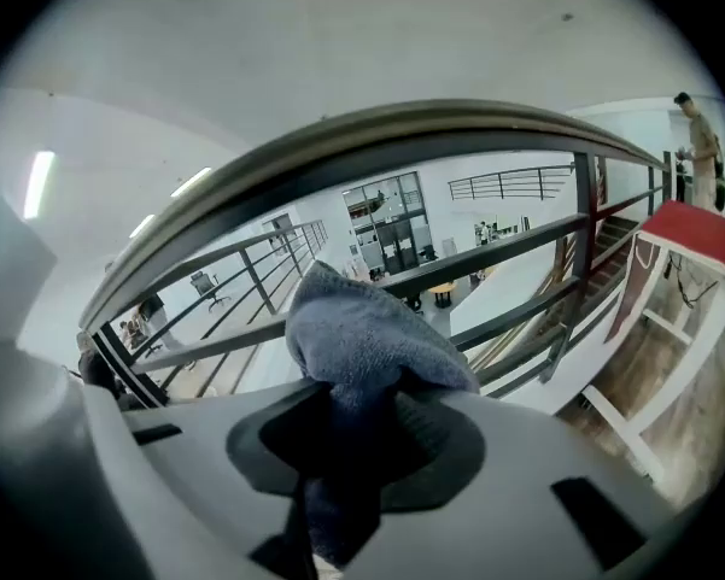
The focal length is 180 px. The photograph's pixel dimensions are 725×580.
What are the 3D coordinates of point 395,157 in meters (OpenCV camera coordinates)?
(0.047, -0.186, 0.222)

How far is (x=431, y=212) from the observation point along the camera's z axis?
8249mm

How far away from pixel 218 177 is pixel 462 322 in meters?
2.75

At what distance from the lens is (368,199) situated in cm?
828.9

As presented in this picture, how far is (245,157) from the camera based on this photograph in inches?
7.25

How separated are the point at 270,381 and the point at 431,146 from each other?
4.825 ft

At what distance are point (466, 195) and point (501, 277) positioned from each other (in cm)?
693.0

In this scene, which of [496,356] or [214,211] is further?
[496,356]

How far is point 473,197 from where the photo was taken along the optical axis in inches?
254.56

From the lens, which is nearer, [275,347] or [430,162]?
[430,162]

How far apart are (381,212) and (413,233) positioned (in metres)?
1.90

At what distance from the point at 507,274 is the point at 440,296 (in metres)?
3.98

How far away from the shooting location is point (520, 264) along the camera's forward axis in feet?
7.10

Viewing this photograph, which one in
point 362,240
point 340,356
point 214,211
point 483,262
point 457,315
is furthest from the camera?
point 362,240

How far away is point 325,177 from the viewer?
0.22 meters

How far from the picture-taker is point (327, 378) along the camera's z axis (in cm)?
10.2

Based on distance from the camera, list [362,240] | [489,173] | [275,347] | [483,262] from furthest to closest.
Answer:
[362,240], [489,173], [275,347], [483,262]

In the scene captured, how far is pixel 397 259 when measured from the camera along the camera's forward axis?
9.31m

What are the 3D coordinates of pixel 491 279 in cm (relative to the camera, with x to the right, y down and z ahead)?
(176.0, -14.4, 221.8)

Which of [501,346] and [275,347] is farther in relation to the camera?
[501,346]

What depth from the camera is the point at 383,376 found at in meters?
0.10

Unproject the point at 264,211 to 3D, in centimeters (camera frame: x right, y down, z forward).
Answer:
(-13.5, -11.0, 22.4)

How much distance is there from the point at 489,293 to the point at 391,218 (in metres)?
7.33
